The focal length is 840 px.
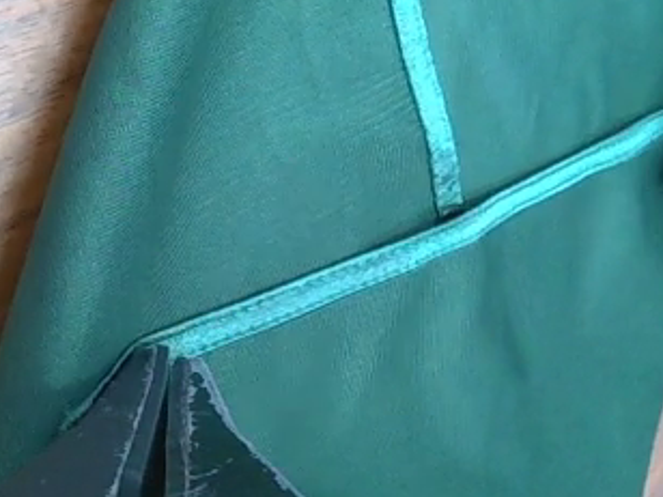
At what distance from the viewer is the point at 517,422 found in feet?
0.79

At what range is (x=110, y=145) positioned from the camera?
0.452 feet

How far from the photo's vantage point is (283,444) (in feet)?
0.59

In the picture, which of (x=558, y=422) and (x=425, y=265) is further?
(x=558, y=422)

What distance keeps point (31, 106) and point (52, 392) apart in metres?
0.05

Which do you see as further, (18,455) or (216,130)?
(216,130)

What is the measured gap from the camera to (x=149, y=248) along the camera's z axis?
15.0 cm

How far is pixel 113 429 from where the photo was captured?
0.10 meters

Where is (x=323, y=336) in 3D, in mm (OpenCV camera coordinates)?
(-2, 19, 185)

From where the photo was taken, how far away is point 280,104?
0.558 ft

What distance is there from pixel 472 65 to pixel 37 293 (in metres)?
0.12

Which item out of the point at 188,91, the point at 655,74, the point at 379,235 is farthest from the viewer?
the point at 655,74

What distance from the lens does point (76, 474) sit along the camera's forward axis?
87 mm

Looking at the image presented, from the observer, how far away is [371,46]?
7.34 inches

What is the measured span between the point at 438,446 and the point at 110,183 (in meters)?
0.12

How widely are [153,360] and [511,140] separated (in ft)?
0.42

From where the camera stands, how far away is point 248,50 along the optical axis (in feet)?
0.53

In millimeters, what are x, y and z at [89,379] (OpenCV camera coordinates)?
(-42, 23, 141)

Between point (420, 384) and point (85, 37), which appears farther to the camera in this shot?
point (420, 384)

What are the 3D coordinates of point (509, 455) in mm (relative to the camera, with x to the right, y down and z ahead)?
(48, 56, 238)

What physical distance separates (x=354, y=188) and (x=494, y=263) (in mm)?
55

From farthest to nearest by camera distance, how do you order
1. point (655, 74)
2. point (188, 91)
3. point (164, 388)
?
point (655, 74), point (188, 91), point (164, 388)
